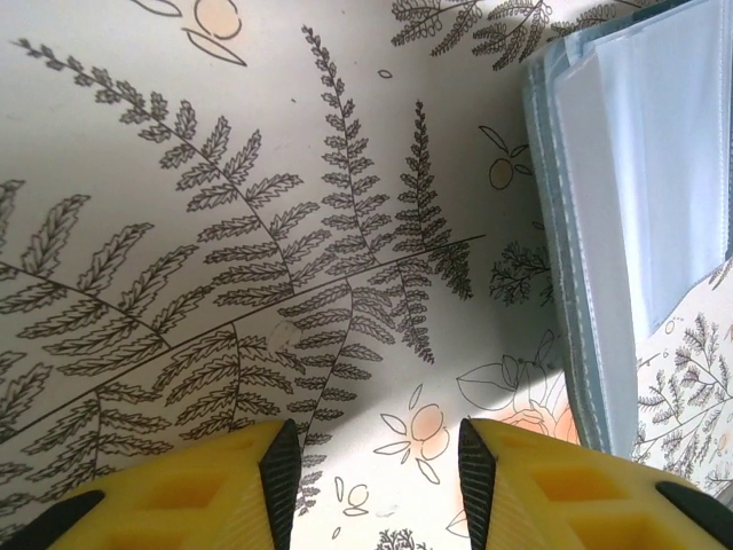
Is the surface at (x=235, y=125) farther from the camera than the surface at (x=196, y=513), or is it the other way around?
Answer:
The surface at (x=235, y=125)
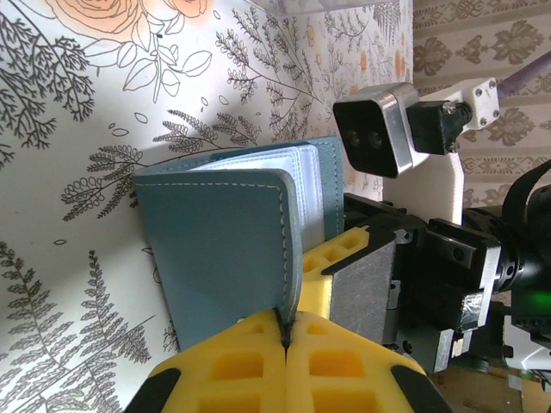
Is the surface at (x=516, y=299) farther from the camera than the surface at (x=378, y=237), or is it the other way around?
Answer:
The surface at (x=516, y=299)
